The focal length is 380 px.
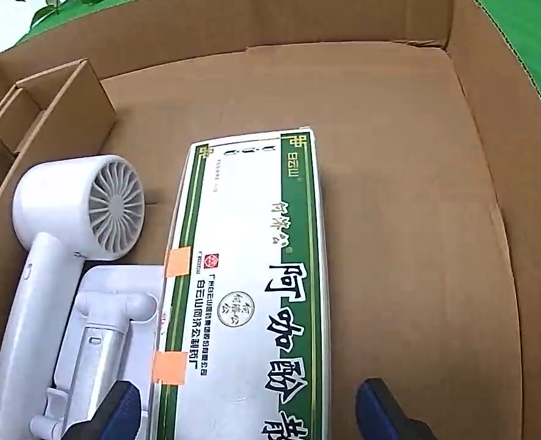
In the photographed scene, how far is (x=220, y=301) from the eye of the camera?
13.5 cm

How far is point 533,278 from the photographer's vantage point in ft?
0.447

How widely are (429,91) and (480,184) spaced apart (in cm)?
8.4

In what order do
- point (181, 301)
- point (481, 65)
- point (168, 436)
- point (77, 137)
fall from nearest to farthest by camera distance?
point (168, 436) → point (181, 301) → point (481, 65) → point (77, 137)

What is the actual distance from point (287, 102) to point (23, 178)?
17.3cm

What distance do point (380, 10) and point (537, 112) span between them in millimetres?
161

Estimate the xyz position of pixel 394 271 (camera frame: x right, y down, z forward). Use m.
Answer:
(0.059, 0.022, 0.170)

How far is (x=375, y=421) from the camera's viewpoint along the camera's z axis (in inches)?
3.50

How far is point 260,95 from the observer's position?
0.260 meters

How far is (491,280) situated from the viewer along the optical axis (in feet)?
0.520

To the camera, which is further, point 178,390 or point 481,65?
point 481,65

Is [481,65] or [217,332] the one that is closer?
[217,332]

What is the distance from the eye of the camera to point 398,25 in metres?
0.255

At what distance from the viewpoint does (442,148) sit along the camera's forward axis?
209 millimetres

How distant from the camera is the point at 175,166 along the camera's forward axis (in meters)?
0.234

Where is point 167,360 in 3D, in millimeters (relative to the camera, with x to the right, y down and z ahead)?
(-37, 50, 126)

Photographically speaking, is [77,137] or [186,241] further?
[77,137]

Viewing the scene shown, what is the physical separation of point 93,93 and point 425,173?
0.229 m

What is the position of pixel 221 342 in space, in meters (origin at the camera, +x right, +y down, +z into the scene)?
(-0.017, 0.043, 0.126)

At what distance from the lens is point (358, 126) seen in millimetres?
228

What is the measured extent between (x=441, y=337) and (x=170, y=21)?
289 mm

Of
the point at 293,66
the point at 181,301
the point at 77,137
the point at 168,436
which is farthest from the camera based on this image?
the point at 293,66

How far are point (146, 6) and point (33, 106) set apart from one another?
0.119 meters
